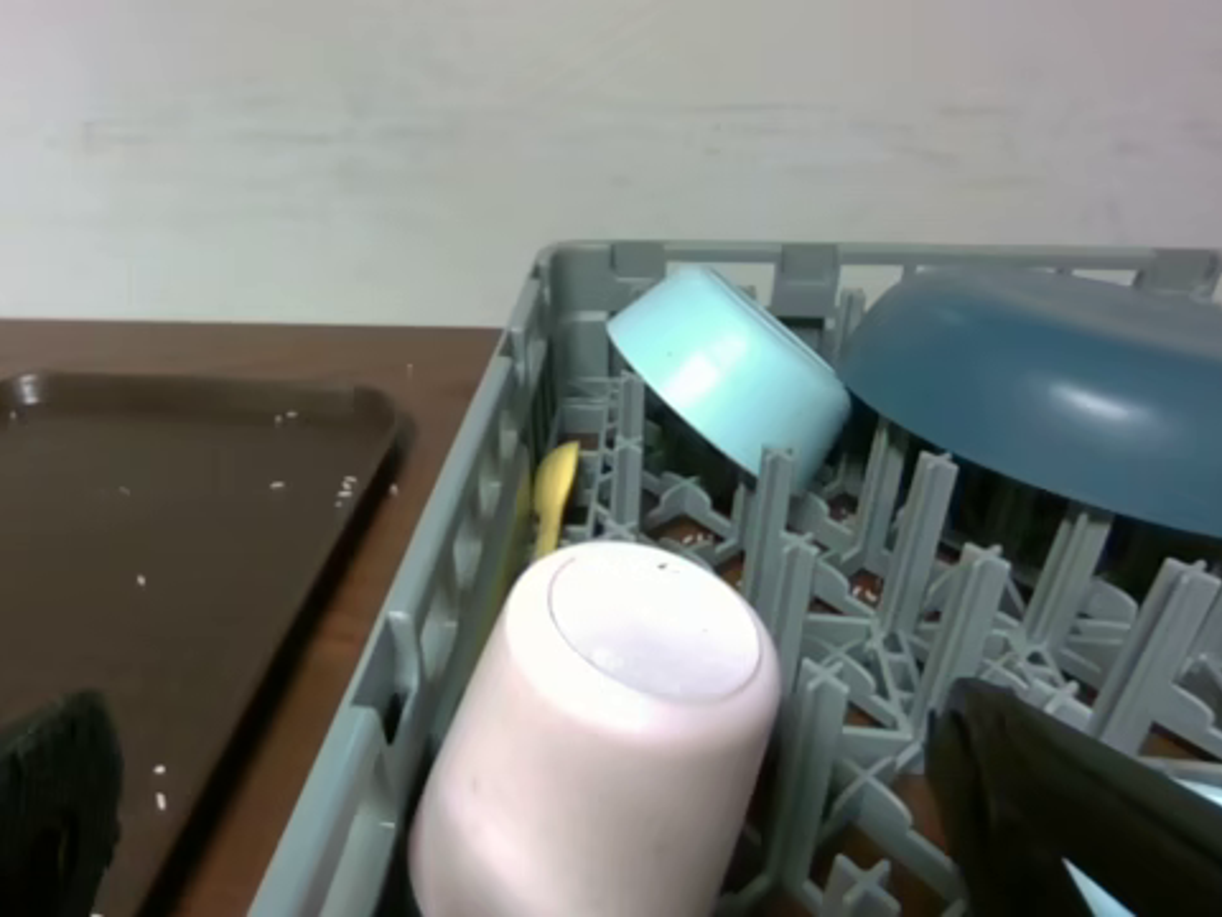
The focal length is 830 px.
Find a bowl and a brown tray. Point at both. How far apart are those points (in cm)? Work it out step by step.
Bowl: pixel (739, 378), depth ≈ 33.0 cm
Brown tray: pixel (85, 510), depth ≈ 43.4 cm
Gap in the image plane ≈ 32.1 cm
Depth gap = 43.4 - 33.0 = 10.4 cm
Straight-line distance = √(gap in the image plane² + depth gap²) = √(32.1² + 10.4²) = 33.7 cm
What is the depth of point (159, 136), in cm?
59.1
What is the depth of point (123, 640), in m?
0.349
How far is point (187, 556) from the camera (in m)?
0.398
